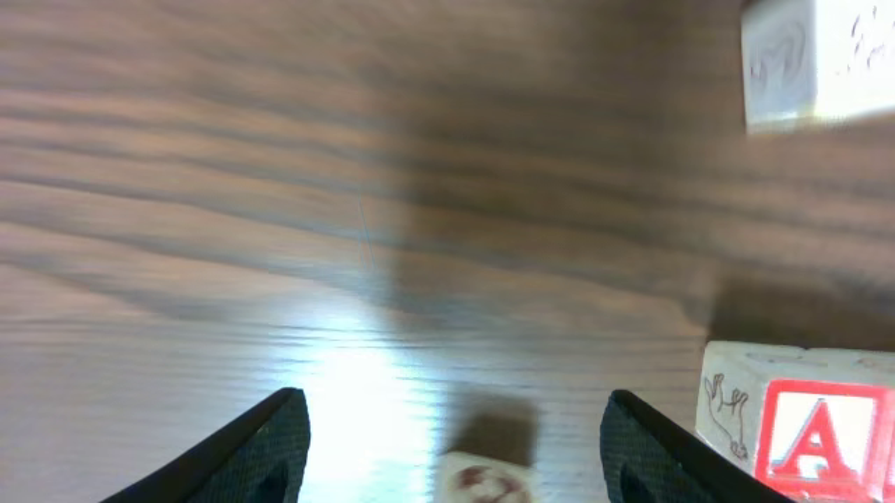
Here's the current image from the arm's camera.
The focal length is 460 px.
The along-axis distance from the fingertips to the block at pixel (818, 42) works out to 1.7 in.
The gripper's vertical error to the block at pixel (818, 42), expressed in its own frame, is 2.8 in up.
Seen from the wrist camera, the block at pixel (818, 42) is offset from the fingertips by 3.3 in right.
